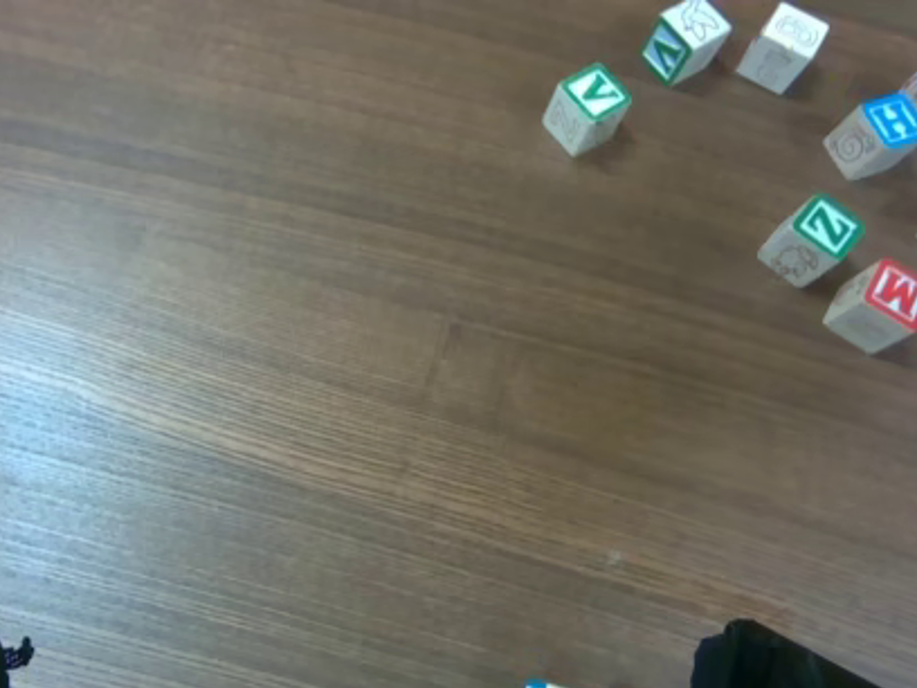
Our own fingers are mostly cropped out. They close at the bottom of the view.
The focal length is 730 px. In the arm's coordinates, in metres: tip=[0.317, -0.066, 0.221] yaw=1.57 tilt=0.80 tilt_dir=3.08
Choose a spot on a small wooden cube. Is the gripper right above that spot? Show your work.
Small wooden cube: at (589, 104)
Where the gripper would land: (323, 664)
Error right in the picture ≈ 0.131 m
Error up in the picture ≈ 0.280 m
Picture right, in the arm's axes = (cos(yaw), sin(yaw)) = (cos(1.57), sin(1.57)) = (0.001, 1.000)
Picture up, in the arm's axes = (-sin(yaw), cos(yaw)) = (-1.000, 0.001)
Move = error right × picture right + error up × picture up = 0.131 × (0.001, 1.000) + 0.280 × (-1.000, 0.001) = (-0.280, 0.131) m
Goal = tip + move = (0.317, -0.066) + (-0.280, 0.131) = (0.037, 0.065) m
Length of the move = √((-0.280)² + 0.131²) = 0.309 m
Lined up (within 0.02 m)? 0.309 ≥ 0.02, so no
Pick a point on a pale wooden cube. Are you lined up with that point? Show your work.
Pale wooden cube: at (879, 313)
Where the gripper would land: (323, 664)
Error right in the picture ≈ 0.269 m
Error up in the picture ≈ 0.166 m
Picture right, in the arm's axes = (cos(yaw), sin(yaw)) = (cos(1.57), sin(1.57)) = (0.001, 1.000)
Picture up, in the arm's axes = (-sin(yaw), cos(yaw)) = (-1.000, 0.001)
Move = error right × picture right + error up × picture up = 0.269 × (0.001, 1.000) + 0.166 × (-1.000, 0.001) = (-0.166, 0.269) m
Goal = tip + move = (0.317, -0.066) + (-0.166, 0.269) = (0.151, 0.203) m
Length of the move = √((-0.166)² + 0.269²) = 0.316 m
Lined up (within 0.02 m)? 0.316 ≥ 0.02, so no
